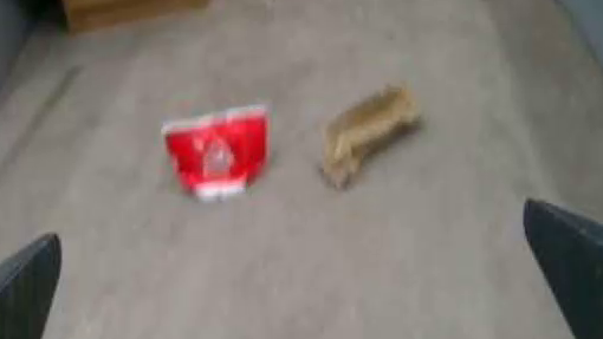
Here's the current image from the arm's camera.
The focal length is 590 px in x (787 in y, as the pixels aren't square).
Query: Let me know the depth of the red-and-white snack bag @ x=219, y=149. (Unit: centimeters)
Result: 91.8
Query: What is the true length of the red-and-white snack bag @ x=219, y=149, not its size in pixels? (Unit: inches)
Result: 5.7
